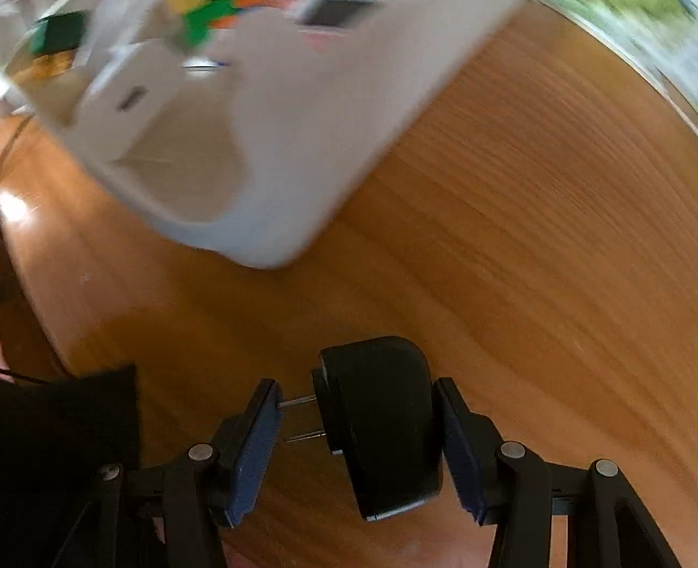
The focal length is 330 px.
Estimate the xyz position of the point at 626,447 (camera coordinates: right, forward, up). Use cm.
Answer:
(13.2, 10.3, -7.6)

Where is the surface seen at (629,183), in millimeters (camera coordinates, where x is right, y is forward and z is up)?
(156, 132, 59)

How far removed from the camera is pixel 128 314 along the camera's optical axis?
0.12 meters

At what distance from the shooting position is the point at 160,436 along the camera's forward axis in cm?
11.0

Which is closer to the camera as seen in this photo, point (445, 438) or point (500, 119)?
point (445, 438)

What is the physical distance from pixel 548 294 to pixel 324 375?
9.4cm

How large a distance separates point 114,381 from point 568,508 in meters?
0.16

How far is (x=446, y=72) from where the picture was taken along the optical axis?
14.0 centimetres

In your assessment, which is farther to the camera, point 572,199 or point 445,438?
point 572,199

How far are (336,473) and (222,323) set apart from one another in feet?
0.23

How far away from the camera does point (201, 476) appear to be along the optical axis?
64mm

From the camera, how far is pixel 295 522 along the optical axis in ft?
0.34

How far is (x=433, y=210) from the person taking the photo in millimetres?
127

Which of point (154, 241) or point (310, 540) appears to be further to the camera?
point (154, 241)

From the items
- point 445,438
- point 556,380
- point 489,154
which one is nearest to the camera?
point 445,438

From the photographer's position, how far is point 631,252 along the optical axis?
0.12 meters

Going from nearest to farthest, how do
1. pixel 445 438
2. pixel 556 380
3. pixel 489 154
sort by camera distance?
pixel 445 438
pixel 556 380
pixel 489 154

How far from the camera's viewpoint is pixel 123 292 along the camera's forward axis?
0.402 ft

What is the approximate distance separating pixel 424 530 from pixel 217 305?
0.12 meters

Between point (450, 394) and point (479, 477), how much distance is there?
3.3 centimetres

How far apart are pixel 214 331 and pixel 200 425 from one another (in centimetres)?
3.7

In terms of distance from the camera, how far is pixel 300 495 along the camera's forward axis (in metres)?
0.10

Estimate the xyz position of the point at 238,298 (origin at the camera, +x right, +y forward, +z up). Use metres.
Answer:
(-0.042, 0.121, -0.005)
